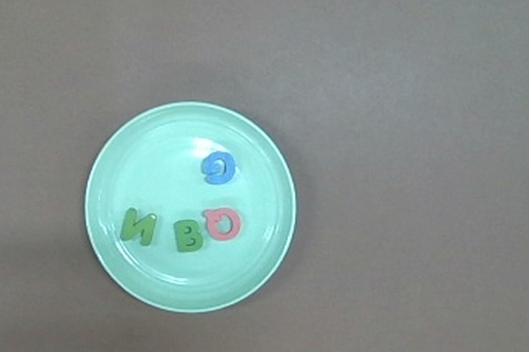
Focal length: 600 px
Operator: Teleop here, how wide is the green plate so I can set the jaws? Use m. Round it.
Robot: 0.20 m
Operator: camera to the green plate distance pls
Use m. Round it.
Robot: 0.59 m
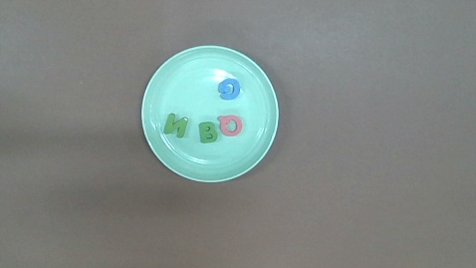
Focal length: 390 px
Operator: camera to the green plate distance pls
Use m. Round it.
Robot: 0.59 m
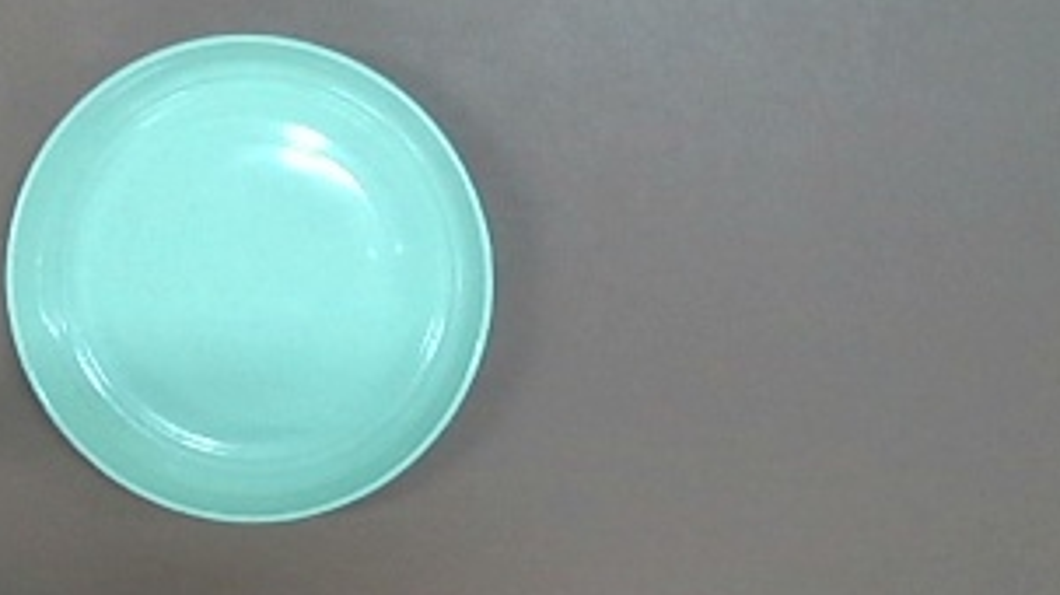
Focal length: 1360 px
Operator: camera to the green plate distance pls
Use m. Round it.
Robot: 0.57 m
